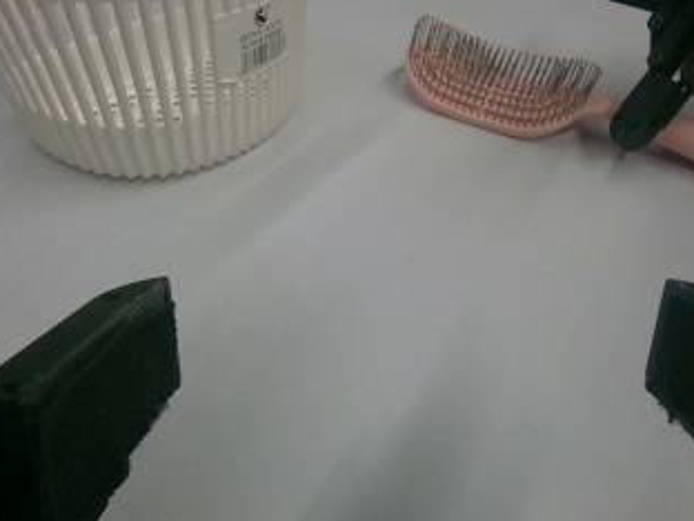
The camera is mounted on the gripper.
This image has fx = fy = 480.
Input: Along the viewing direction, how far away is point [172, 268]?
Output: Close to 8.1 inches.
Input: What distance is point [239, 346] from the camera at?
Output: Maybe 7.2 inches.
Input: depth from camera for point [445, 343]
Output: Estimated at 7.4 inches.
